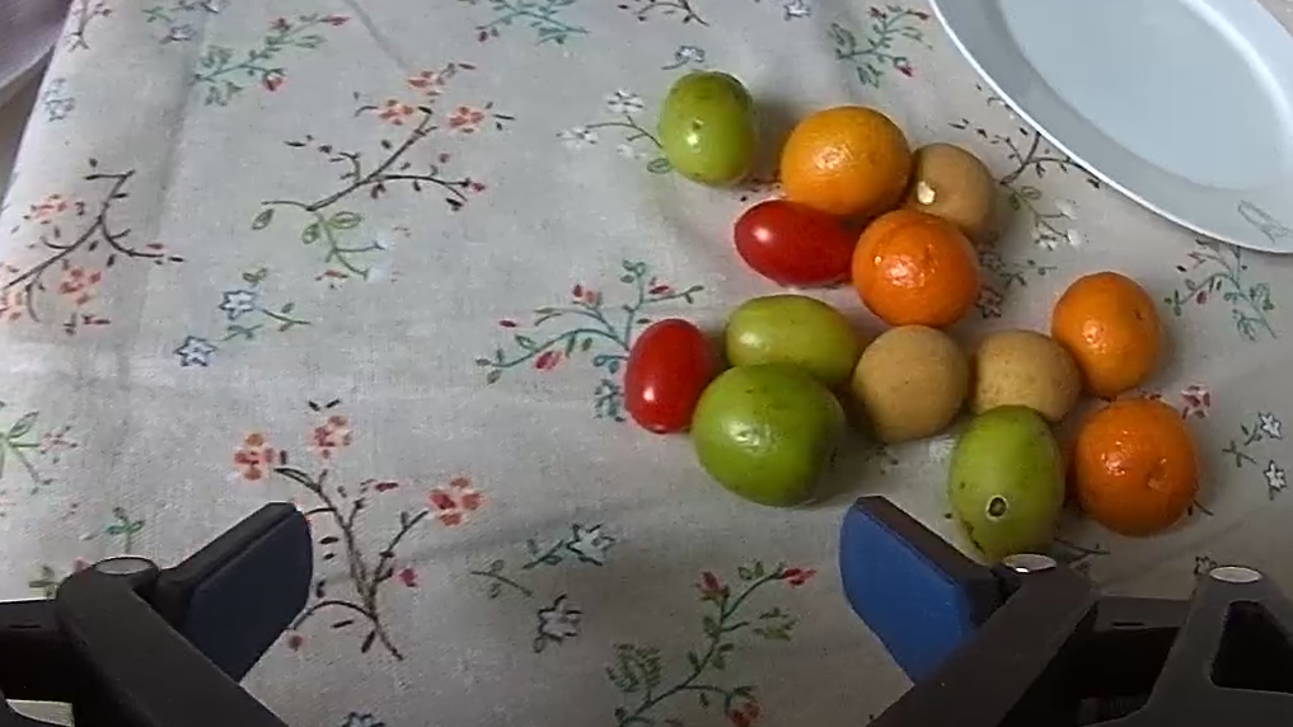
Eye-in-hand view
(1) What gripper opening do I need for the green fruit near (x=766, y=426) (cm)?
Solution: 3.0
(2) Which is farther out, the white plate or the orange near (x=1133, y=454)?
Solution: white plate
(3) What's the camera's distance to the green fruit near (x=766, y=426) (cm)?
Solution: 18.6
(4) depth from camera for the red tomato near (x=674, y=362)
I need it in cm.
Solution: 20.5
